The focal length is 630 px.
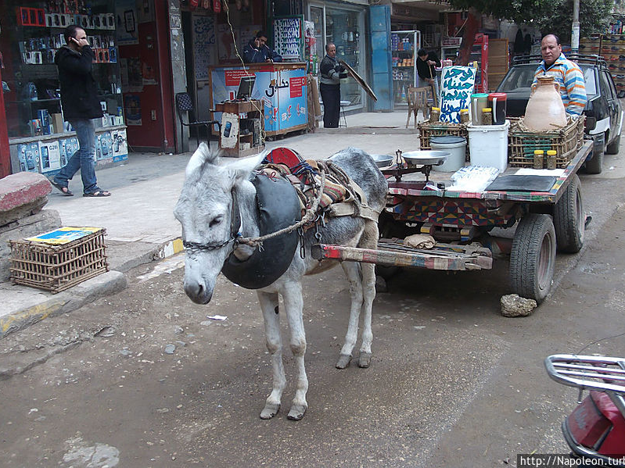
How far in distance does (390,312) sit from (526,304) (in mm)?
1079

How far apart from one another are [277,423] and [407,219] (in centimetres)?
235

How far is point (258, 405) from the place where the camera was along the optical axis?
3.84m

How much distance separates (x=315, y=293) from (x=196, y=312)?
3.60 feet

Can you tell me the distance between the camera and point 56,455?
3388mm

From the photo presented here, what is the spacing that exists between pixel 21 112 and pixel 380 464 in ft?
27.6

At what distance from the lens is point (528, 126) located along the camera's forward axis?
577cm

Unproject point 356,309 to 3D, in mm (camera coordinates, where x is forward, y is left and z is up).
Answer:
(4477, -312, -541)

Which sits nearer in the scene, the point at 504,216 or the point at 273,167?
the point at 273,167

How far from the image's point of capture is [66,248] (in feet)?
17.1

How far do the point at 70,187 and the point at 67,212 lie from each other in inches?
75.2

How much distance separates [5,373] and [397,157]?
361 centimetres

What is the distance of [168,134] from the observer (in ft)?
40.5

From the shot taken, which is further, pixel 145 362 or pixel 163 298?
pixel 163 298

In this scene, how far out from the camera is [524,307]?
492cm

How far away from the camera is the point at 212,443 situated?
3.44 meters

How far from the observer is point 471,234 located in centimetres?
515

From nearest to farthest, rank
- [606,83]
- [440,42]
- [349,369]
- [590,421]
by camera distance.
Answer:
1. [590,421]
2. [349,369]
3. [606,83]
4. [440,42]

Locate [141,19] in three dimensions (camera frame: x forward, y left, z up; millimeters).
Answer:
(11881, 3242, 4071)

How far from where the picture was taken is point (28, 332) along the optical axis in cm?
474

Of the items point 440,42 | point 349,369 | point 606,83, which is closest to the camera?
point 349,369

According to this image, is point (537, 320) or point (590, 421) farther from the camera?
point (537, 320)

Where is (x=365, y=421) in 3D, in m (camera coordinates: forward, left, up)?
(3.60, -0.31, -1.08)
